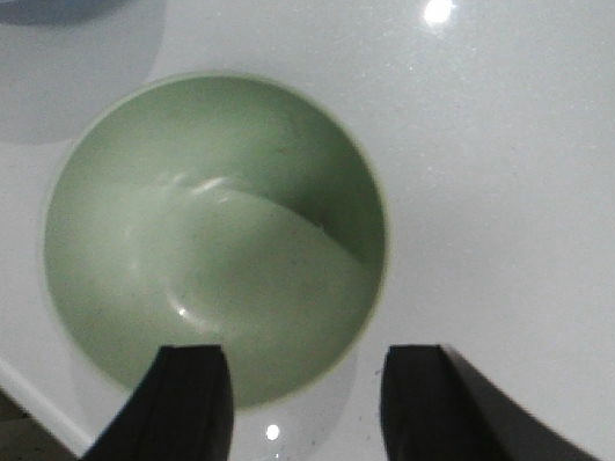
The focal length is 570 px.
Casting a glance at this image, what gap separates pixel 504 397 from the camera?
9.0 cm

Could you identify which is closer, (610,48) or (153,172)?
(153,172)

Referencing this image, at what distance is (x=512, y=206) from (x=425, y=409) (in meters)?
0.199

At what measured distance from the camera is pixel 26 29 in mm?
297

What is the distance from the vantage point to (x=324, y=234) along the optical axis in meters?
0.259

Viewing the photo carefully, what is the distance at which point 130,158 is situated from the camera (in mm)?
239

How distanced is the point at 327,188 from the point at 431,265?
2.52 inches

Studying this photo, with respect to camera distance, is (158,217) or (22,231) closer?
(158,217)

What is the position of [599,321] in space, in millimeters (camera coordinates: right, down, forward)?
(130, 41, 259)

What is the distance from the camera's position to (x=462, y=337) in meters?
0.261

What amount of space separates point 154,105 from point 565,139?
188mm

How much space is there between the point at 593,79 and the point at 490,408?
0.241 meters

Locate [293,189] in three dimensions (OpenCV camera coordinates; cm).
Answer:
(-0.6, -1.9, 25.7)

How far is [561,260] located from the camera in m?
0.265

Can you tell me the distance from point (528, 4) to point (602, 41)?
0.039m

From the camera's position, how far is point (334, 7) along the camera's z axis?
29.1cm

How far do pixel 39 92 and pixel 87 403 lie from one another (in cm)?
15.8

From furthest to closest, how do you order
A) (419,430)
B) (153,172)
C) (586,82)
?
(586,82)
(153,172)
(419,430)

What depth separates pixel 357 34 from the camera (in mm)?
288

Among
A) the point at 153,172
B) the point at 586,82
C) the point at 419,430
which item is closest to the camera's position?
the point at 419,430

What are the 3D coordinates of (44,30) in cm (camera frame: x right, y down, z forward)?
(-13.7, -10.4, 29.7)

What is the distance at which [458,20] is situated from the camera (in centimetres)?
28.6
